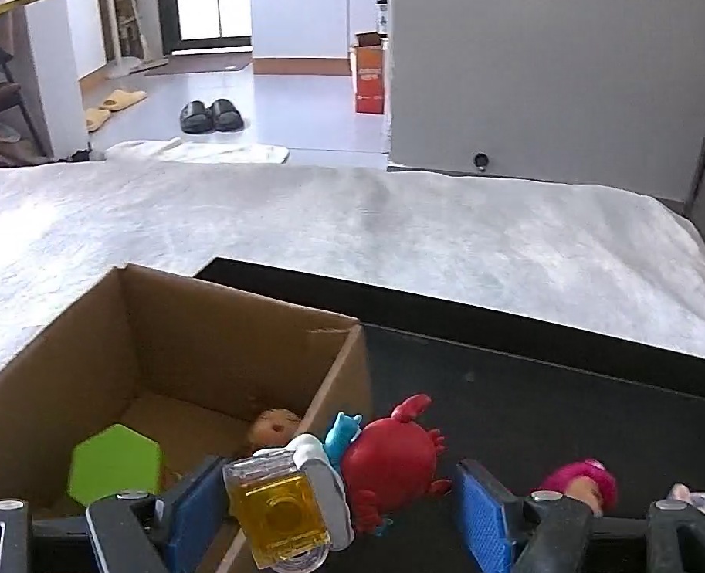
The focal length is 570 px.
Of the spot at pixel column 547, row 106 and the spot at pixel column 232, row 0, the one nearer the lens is the spot at pixel column 547, row 106.
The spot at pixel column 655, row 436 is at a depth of 0.32 m.
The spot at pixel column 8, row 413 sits 0.23 m from the camera.
